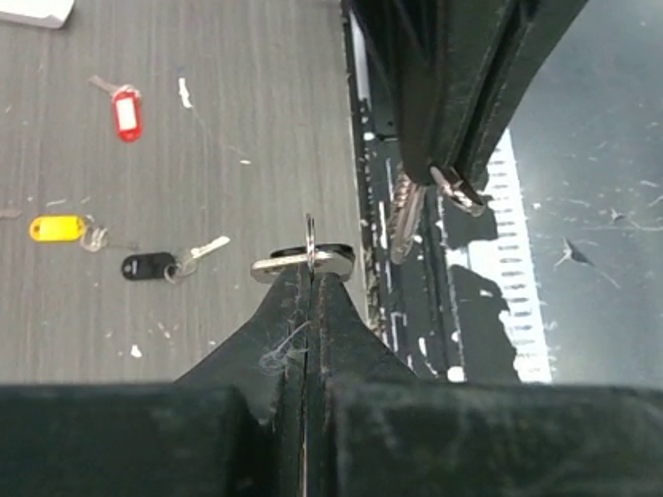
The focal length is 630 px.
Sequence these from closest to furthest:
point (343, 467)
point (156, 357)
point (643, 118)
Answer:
point (343, 467) → point (156, 357) → point (643, 118)

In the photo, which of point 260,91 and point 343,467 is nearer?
point 343,467

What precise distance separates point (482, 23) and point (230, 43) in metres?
0.497

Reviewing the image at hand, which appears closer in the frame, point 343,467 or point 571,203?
point 343,467

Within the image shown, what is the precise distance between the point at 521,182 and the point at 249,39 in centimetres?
28.3

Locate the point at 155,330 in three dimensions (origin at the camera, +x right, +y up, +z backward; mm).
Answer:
(-145, -67, -514)

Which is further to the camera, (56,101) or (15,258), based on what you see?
(56,101)

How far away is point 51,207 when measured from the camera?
541 mm

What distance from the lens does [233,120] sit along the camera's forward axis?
0.558 metres

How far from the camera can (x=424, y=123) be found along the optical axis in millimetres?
153

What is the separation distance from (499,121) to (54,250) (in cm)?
47.5

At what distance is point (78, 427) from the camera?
0.108 feet

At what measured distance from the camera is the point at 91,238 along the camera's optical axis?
0.533 metres

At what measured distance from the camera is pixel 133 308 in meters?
0.518

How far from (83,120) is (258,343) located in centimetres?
53.1

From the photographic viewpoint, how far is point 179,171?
1.795 ft

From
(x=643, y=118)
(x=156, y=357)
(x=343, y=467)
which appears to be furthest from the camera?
(x=643, y=118)

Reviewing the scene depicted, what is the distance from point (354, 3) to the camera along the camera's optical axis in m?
0.158

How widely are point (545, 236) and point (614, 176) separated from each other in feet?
0.273

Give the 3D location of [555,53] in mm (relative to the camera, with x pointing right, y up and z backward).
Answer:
(206, 179, -566)

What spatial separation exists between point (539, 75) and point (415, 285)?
22.7 cm

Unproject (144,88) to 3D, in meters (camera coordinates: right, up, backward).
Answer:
(-0.175, 0.149, -0.569)

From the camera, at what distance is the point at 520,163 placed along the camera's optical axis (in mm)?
541
